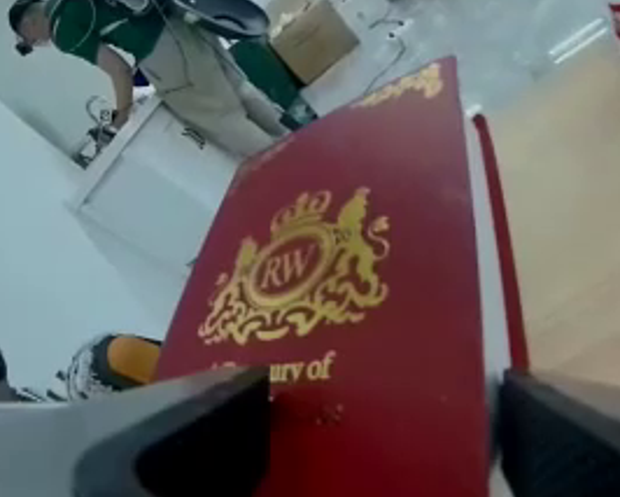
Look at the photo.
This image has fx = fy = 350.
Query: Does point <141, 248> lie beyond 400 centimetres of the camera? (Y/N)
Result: N
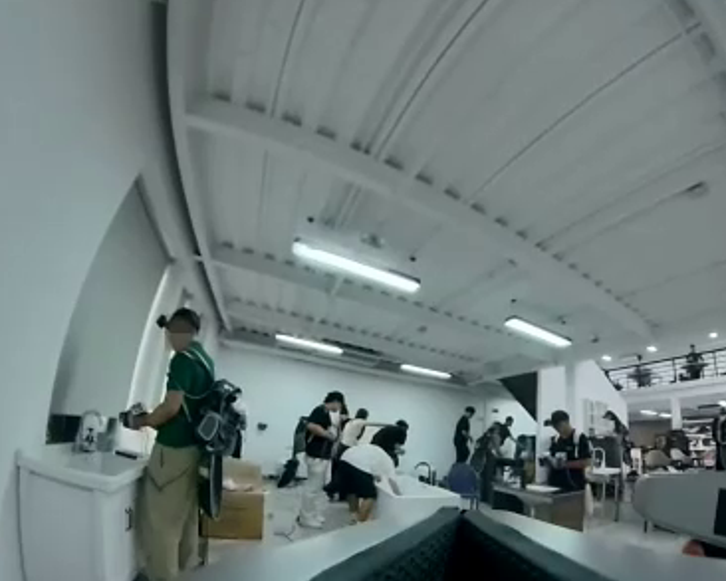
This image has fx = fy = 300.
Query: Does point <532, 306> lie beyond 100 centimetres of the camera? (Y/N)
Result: Y
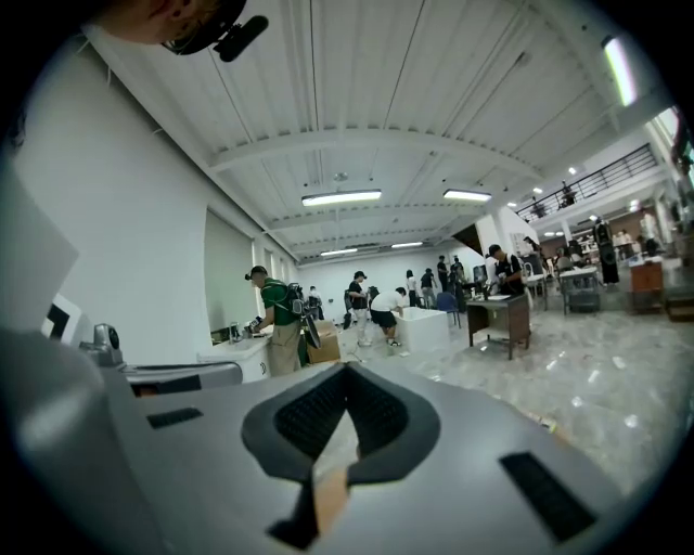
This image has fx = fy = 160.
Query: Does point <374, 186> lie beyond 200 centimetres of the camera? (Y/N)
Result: Y
